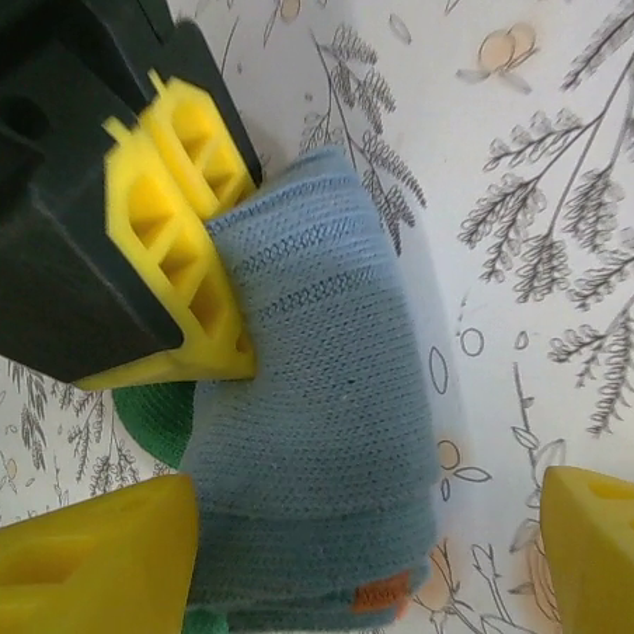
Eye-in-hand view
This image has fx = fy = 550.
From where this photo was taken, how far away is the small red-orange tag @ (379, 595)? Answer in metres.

Somewhere near 0.104 meters.

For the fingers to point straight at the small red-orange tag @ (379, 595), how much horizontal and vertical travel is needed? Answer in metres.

The offset is 0.003 meters right and 0.025 meters down.

